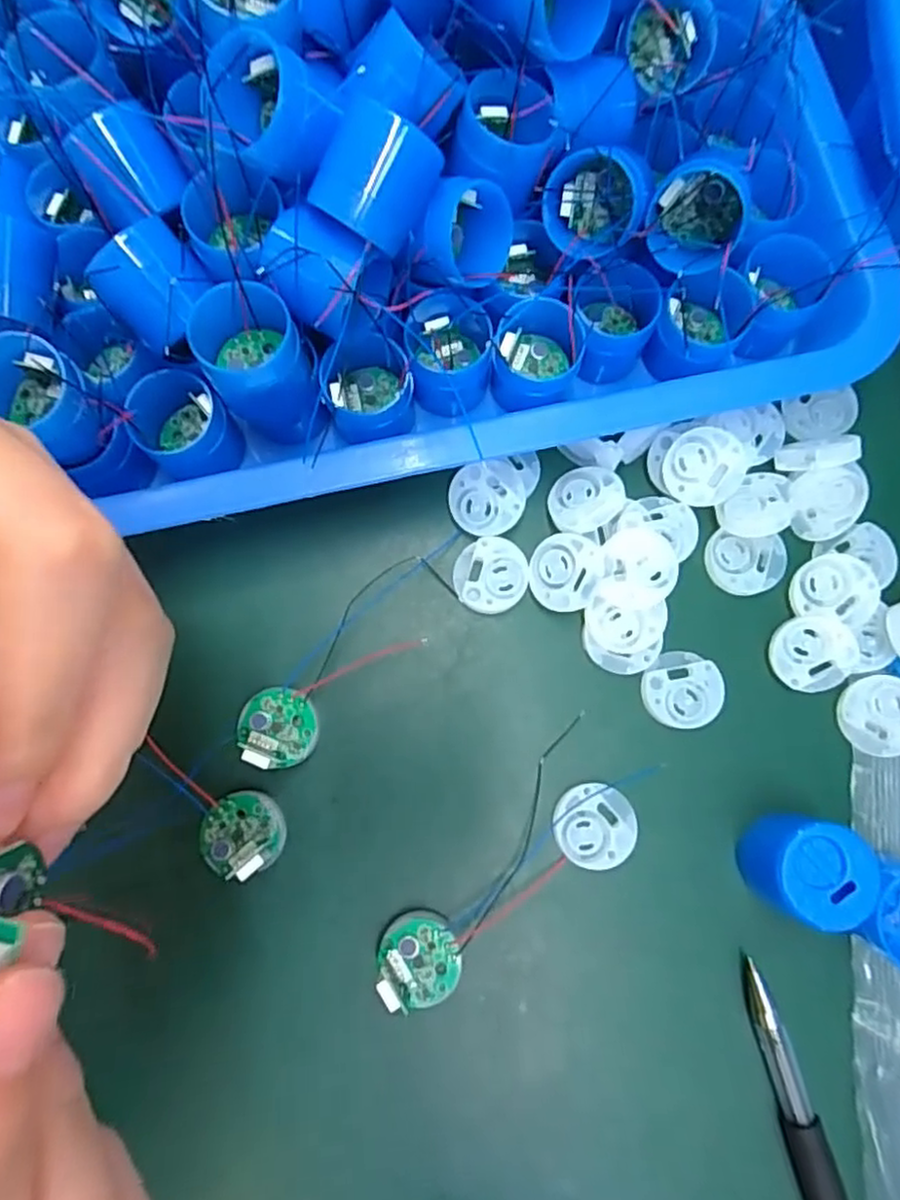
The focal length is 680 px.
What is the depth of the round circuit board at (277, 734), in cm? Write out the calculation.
Endpoints: (277, 686), (277, 770)
Physical size ~ 2.8 cm
Size in pixels = 770 - 686 = 84 px
Depth = focal length * physical size / size in pixels = 680 * 2.8 / 84 = 22.7 cm
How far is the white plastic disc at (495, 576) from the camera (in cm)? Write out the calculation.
Endpoints: (490, 537), (490, 616)
Physical size ~ 2.8 cm
Size in pixels = 616 - 537 = 79 px
Depth = focal length * physical size / size in pixels = 680 * 2.8 / 79 = 24.1 cm
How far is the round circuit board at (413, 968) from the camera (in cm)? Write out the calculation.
Endpoints: (418, 909), (418, 1011)
Physical size ~ 3.2 cm
Size in pixels = 1011 - 909 = 102 px
Depth = focal length * physical size / size in pixels = 680 * 3.2 / 102 = 21.3 cm
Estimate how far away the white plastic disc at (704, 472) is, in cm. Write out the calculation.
Endpoints: (661, 467), (748, 467)
Physical size ~ 2.9 cm
Size in pixels = 748 - 661 = 87 px
Depth = focal length * physical size / size in pixels = 680 * 2.9 / 87 = 22.7 cm
